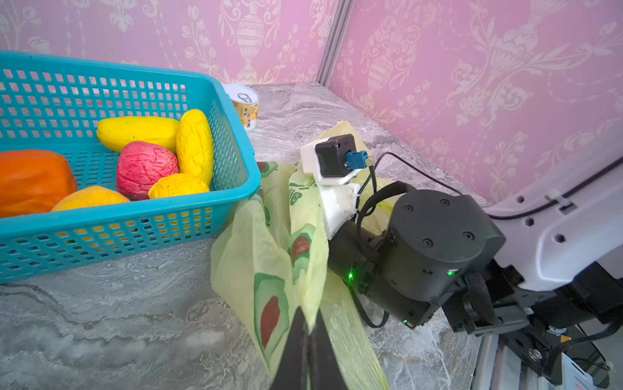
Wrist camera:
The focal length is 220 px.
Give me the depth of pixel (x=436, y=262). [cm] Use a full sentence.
Pixel (x=436, y=262) has a depth from the camera of 13.4 centimeters.

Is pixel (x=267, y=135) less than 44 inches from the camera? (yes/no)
Yes.

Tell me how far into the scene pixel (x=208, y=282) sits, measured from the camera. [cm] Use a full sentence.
From where the picture was taken, pixel (x=208, y=282) is about 24.8 centimeters away.

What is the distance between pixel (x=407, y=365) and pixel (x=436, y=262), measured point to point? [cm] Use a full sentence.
The distance of pixel (x=407, y=365) from pixel (x=436, y=262) is about 18.8 centimeters.

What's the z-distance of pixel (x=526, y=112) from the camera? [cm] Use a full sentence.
Pixel (x=526, y=112) has a depth from the camera of 51.0 centimeters.

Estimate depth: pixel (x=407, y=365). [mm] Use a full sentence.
The camera sees pixel (x=407, y=365) at a depth of 249 millimeters.

